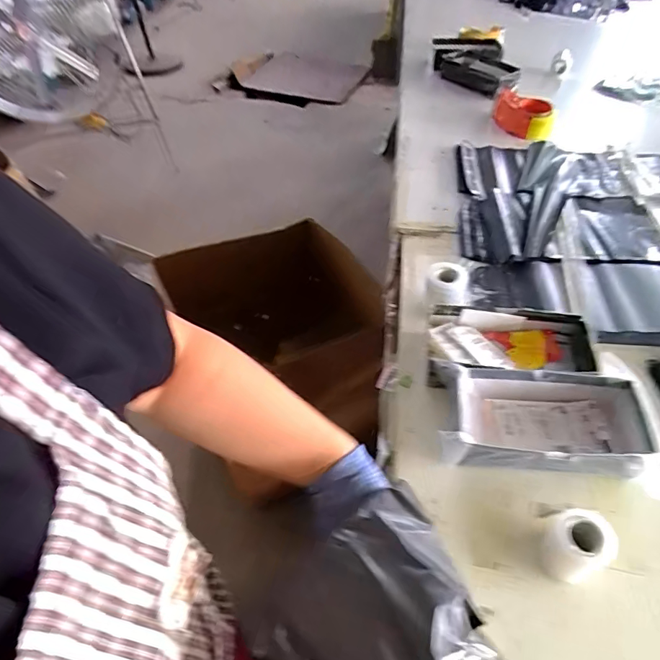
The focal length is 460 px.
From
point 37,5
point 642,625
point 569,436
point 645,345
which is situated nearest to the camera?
point 642,625

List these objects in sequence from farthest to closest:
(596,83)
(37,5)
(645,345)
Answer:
(37,5), (596,83), (645,345)

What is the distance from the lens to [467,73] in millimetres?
1202

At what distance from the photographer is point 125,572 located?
8.92 inches

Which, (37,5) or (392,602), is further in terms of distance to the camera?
(37,5)

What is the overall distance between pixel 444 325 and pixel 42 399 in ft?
1.675

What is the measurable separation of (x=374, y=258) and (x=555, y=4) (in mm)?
1210

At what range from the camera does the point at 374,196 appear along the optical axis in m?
2.372

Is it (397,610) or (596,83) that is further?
(596,83)

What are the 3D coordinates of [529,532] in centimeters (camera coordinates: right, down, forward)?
(22.0, 22.2, 47.2)

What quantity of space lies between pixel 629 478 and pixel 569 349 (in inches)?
7.60

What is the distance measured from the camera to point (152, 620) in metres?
0.235

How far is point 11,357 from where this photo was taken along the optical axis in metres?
0.208

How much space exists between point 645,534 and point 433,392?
0.284 metres

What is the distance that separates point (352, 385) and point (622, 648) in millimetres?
727

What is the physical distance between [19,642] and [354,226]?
7.566ft

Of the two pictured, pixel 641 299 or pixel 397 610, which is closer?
pixel 397 610

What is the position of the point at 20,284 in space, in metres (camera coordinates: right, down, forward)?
(-0.138, -0.019, 0.220)

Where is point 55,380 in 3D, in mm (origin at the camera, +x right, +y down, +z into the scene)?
(-126, 24, 223)

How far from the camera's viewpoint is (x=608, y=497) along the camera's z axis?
1.581 ft

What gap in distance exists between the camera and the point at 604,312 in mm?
647

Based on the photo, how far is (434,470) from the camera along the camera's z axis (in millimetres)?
519

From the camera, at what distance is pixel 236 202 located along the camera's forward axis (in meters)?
2.393
